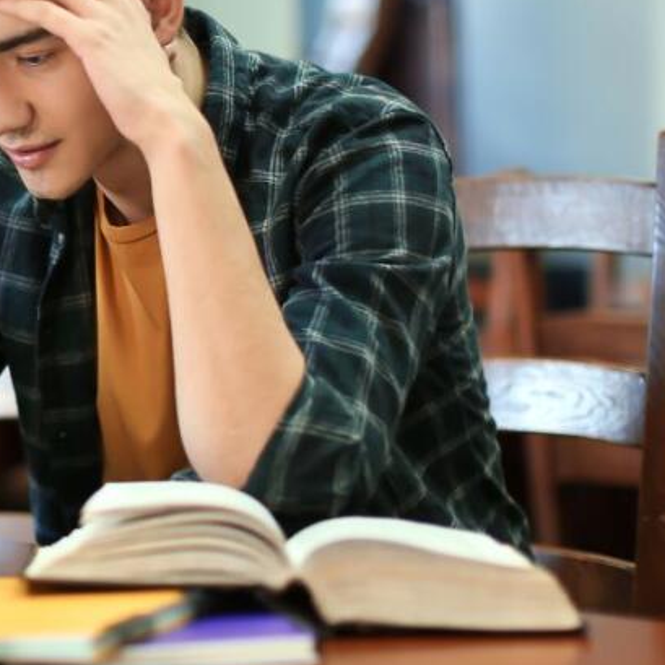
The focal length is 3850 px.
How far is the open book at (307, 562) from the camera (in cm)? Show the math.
Edges: (46, 547), (583, 628)
Physical size ≈ 34.1 cm
Apparent size = √((583 − 46)² + (628 − 547)²) = 543 px
Depth = focal length × physical size ÷ apparent size = 3850 × 34.1 ÷ 543 = 241.8 cm
